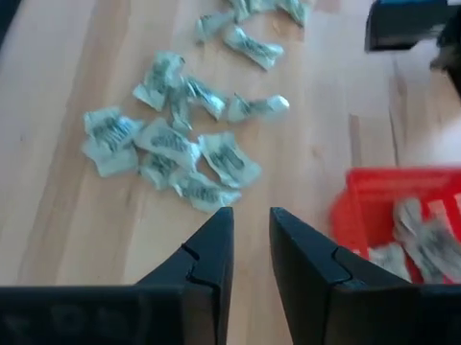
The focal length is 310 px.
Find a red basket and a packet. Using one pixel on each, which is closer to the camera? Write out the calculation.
Red basket: at (453, 192), depth ≈ 24.3 cm
Packet: at (263, 53), depth ≈ 29.6 cm
Comparison: 24.3 < 29.6
Answer: red basket
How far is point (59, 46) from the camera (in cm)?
27.4
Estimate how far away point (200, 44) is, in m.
0.299
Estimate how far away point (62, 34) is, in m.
0.279
